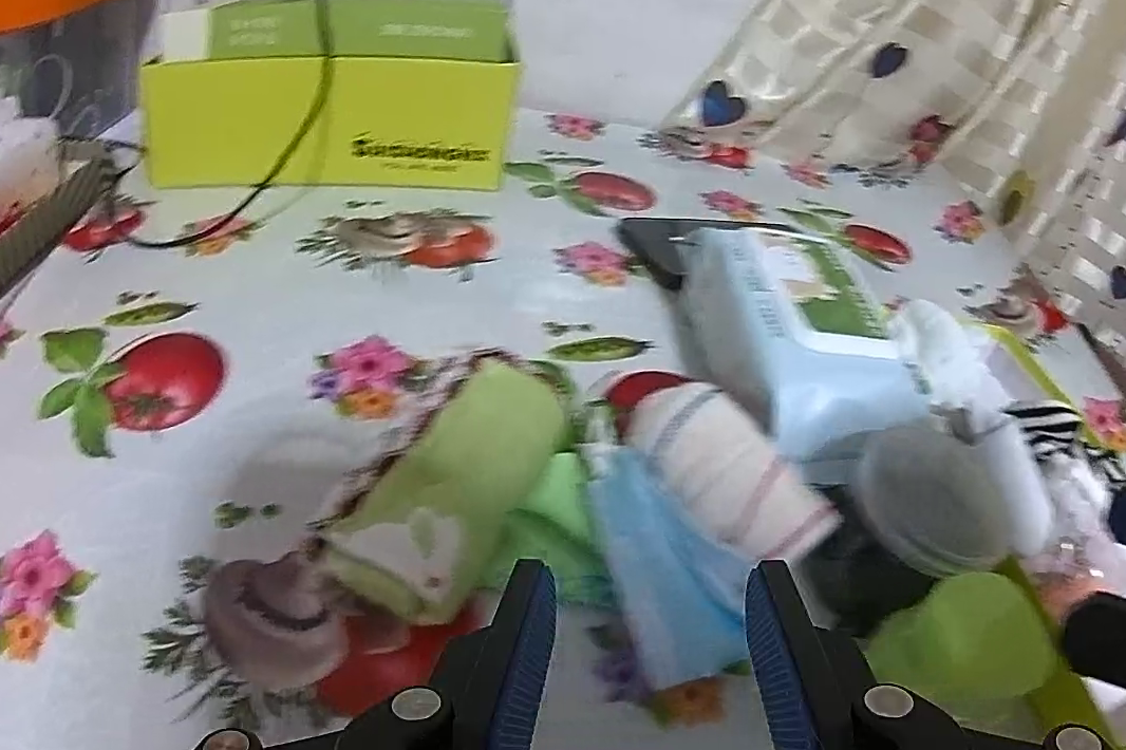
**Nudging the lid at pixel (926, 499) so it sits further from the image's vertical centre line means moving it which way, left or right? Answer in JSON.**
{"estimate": "right"}

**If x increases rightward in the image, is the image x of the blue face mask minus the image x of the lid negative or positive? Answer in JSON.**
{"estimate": "negative"}

